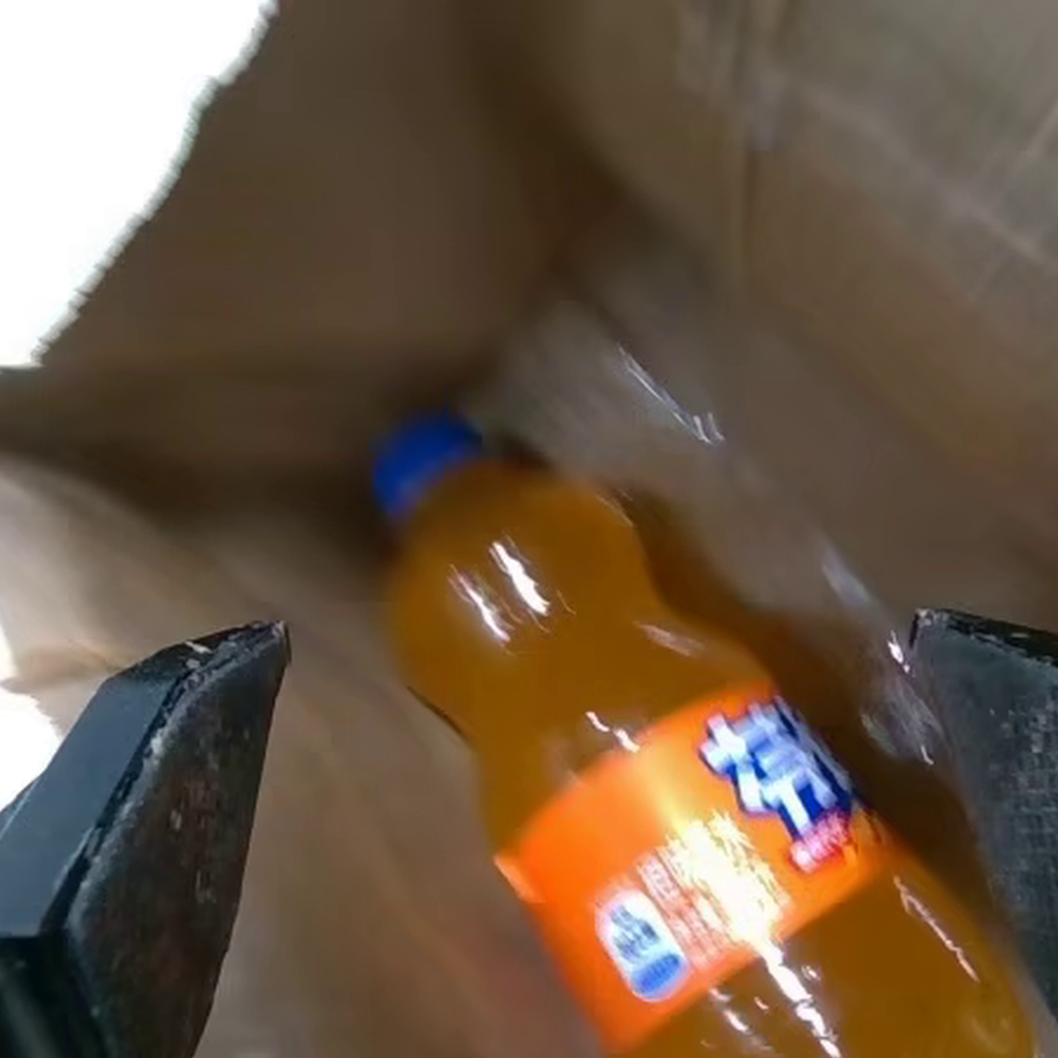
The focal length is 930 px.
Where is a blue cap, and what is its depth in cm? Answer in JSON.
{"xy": [433, 445], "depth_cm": 19.0}
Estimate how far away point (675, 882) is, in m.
0.14
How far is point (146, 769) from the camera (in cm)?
6.8
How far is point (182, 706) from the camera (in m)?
0.07
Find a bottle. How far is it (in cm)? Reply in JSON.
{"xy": [772, 969], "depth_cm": 13.3}
